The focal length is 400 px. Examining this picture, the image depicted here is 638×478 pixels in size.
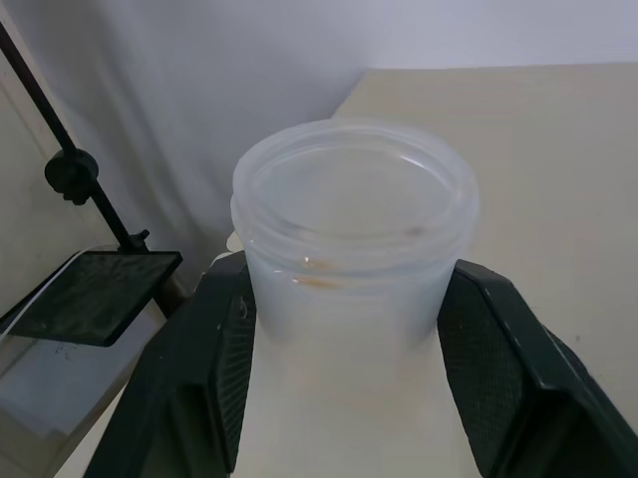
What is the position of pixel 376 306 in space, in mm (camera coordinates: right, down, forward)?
(11, 13, 74)

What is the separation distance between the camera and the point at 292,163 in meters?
0.09

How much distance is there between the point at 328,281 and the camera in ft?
0.23

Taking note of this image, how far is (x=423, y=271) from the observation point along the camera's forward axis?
0.235 feet

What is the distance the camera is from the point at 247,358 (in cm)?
7.9

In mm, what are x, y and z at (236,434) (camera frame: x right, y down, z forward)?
(-15, 35, 71)

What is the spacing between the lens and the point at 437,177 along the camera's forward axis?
0.285 feet

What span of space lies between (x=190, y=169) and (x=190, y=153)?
46mm

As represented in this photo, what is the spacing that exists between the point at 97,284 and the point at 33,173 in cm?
26.5

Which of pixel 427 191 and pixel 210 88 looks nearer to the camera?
pixel 427 191

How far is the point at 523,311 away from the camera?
6.9 centimetres

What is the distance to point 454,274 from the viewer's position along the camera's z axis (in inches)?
3.30

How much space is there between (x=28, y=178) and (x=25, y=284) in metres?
0.22

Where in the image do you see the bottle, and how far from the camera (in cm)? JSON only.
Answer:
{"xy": [354, 250], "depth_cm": 6.9}

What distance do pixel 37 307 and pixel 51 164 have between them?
277 mm

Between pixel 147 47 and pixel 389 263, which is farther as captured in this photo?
pixel 147 47

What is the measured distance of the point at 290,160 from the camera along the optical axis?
0.308ft
